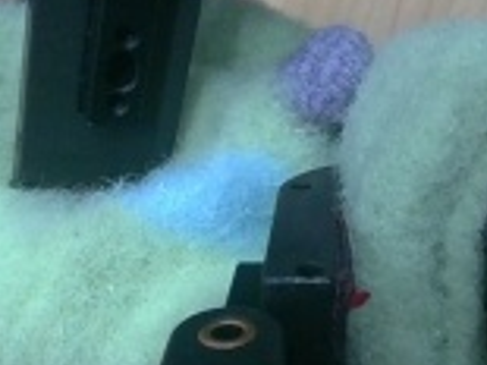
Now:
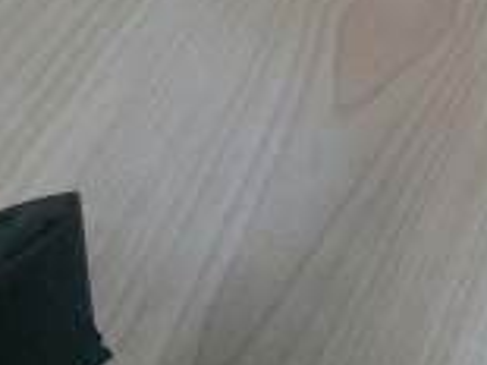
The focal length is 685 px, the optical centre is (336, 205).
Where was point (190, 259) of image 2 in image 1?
out of view
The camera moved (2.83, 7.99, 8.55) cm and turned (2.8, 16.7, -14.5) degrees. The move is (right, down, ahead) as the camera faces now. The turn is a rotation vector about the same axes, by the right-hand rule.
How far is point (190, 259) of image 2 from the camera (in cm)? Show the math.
Same point in image 1: out of view, so can't triangulate
Estimated depth: about 12.2 cm
